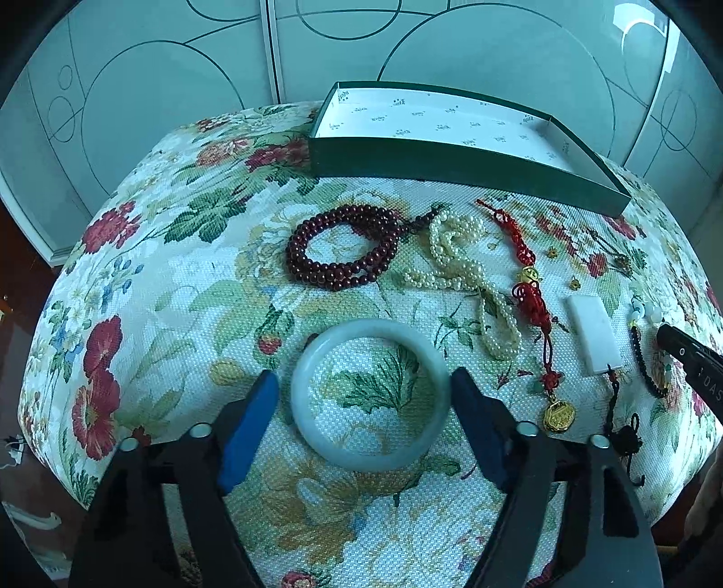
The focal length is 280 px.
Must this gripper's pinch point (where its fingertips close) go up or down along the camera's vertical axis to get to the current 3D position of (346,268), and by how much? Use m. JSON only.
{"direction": "up", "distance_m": 0.053}

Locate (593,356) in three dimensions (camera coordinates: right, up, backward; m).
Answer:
(0.137, -0.032, -0.122)

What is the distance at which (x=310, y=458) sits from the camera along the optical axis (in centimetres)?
10.4

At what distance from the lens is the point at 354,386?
0.122 metres

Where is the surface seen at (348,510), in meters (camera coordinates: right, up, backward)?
(-0.007, -0.087, -0.092)

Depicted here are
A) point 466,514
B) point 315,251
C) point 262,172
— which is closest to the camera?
point 466,514

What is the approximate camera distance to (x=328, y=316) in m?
0.141

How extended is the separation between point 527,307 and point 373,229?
0.105 m

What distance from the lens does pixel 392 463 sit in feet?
0.334

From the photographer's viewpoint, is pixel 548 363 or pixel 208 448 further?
pixel 548 363

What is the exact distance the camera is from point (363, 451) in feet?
0.350

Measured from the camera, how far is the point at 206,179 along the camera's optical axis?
218 mm

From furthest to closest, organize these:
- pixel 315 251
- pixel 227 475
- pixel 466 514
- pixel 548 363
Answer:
pixel 315 251
pixel 548 363
pixel 466 514
pixel 227 475

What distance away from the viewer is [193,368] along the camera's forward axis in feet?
0.406

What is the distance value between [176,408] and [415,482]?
0.401ft

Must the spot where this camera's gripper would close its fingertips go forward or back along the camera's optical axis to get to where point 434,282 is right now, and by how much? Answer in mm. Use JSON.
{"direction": "forward", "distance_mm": 18}

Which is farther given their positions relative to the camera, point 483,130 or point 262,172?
point 483,130

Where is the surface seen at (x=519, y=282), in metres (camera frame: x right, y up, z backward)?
(0.090, 0.011, -0.143)

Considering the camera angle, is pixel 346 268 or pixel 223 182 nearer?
pixel 346 268

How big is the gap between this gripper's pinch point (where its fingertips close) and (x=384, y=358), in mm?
13

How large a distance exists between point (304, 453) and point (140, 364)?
0.372 ft

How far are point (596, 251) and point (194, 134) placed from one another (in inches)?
20.20

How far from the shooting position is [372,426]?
0.113 m

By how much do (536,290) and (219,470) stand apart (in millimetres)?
169

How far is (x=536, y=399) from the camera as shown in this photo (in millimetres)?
116

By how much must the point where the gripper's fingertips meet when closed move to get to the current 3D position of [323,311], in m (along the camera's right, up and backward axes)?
(-0.021, 0.030, -0.012)

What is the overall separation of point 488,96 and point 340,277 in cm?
36.7
